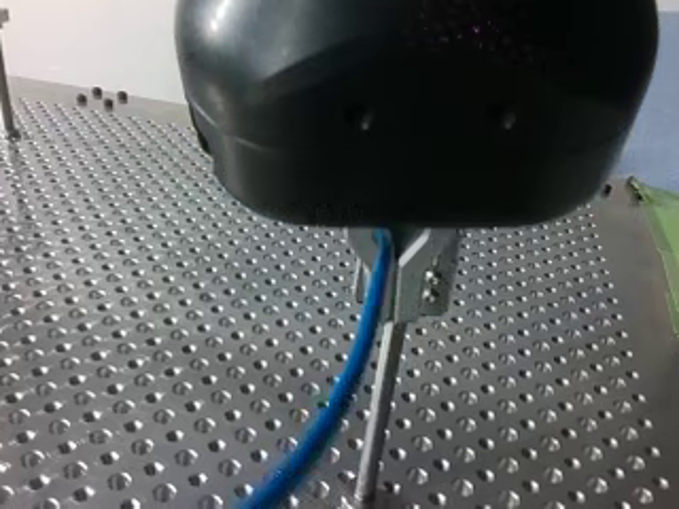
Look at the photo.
<question>From this vantage point, how far off is pixel (109, 208)? Answer in a sentence.</question>
<answer>That's 47.7 centimeters.</answer>
<question>Report the depth value at pixel (149, 448). Tell me briefly.</question>
<answer>Approximately 28.7 centimeters.</answer>
<question>Is pixel (113, 28) or pixel (325, 465) the nearer one? Answer in a sentence.</question>
<answer>That would be pixel (325, 465).</answer>
<question>For pixel (179, 372) and pixel (90, 232), which is farther from the camera? Answer in a sentence.</question>
<answer>Pixel (90, 232) is the more distant one.</answer>
<question>the depth at pixel (576, 448)? Answer in a sentence.</question>
<answer>Pixel (576, 448) sits about 30.7 centimeters away.</answer>
<question>Pixel (576, 448) is how far from pixel (90, 232)? Tell me briefly.</question>
<answer>About 33.3 centimeters.</answer>
